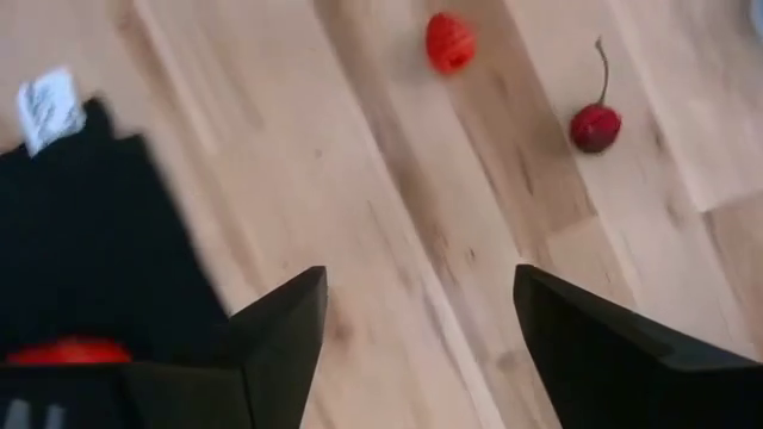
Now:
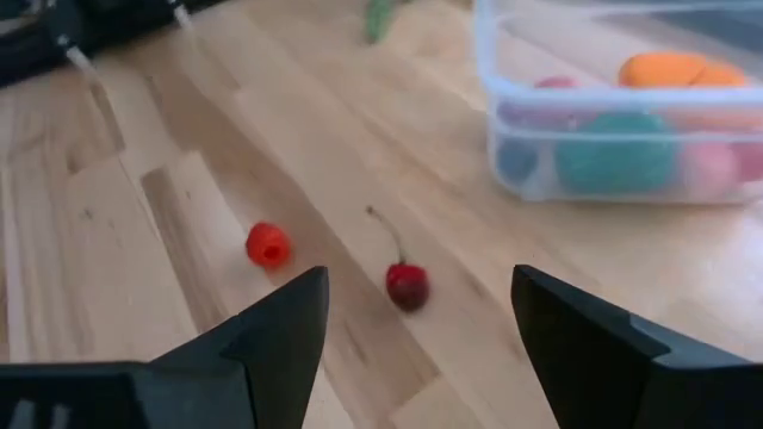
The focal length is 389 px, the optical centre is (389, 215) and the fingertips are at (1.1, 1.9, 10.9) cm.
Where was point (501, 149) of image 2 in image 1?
out of view
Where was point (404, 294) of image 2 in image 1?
[589, 138]
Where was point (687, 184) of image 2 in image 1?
out of view
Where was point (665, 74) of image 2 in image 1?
out of view
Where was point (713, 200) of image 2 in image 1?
out of view
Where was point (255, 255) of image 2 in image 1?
[436, 56]
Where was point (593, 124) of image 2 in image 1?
out of view
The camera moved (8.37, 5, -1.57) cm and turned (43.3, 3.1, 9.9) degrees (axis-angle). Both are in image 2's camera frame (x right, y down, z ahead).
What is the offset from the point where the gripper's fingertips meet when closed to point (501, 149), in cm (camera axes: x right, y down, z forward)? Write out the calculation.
Same point in image 1: out of view, so can't triangulate
Estimated depth ≈ 19.7 cm
Right of the camera = (x − centre x) × depth ÷ focal length = (501 − 389) × 19.7 ÷ 389 = 5.7 cm
Down from the camera = (y − centre y) × depth ÷ focal length = (149 − 215) × 19.7 ÷ 389 = -3.3 cm
From the fingertips = (right, down, depth) − fingertips = (5.7, -3.3, 19.7) − (1.1, 1.9, 10.9) = (4.6, -5.2, 8.8) cm
Would the fingertips close on that exact spot? no
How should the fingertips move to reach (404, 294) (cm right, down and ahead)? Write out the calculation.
Same point in image 1: (589, 138)
Lens distortion: small
Corrected for the turn = (589, 138) rotated by (-43.3, -3.1, -9.9) degrees = (594, 416)
Shift in x = 594 − 404 = 190 px
Pixels from centre = 594 − 389 = 205 px
Depth = (focal length × move right − pixels from centre × move ahead) ÷ shift = (389 × 8.37 − 205 × (-1.57)) ÷ 190 = (3255.93 − (-321.85)) ÷ 190 = 3577.78 ÷ 190 = 18.8 cm
Right of the camera = (x − centre x) × depth ÷ focal length = (404 − 389) × 18.8 ÷ 389 = 0.7 cm
Down from the camera = (y − centre y) × depth ÷ focal length = (294 − 215) × 18.8 ÷ 389 = 3.8 cm
From the fingertips = (right, down, depth) − fingertips = (0.7, 3.8, 18.8) − (1.1, 1.9, 10.9) = (-0.4, 1.9, 7.9) cm
Would the fingertips close on that exact spot? no
